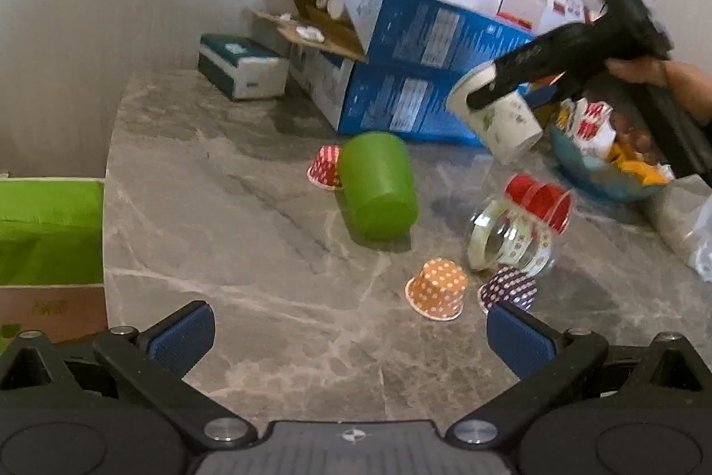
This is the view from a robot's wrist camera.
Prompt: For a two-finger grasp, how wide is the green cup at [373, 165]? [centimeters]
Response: It's about 6 cm across.

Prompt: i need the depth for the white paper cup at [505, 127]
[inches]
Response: It's about 14 in away.

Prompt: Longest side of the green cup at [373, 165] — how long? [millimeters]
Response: Best guess, 101 mm.

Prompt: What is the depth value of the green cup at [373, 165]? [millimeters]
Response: Around 370 mm.

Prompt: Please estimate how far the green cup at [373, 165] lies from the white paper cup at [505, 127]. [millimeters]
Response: Just about 122 mm.

